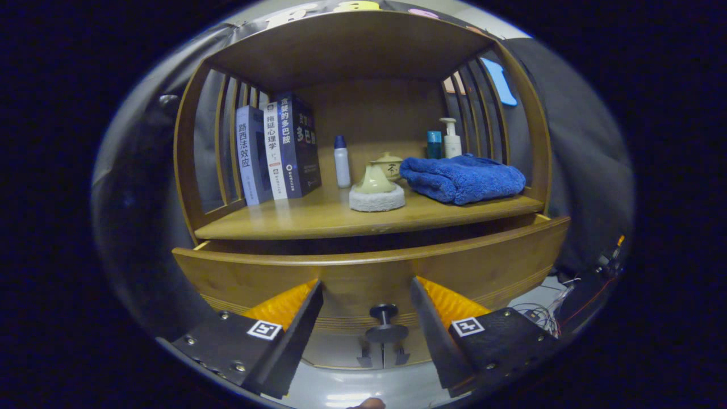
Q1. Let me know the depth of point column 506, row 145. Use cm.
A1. Around 25.4 centimeters.

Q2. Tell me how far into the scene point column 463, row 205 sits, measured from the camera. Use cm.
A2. About 21.7 centimeters.

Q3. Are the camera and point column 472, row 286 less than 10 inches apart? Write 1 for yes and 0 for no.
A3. 1

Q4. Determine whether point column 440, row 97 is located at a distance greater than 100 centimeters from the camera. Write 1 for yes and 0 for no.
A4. 0

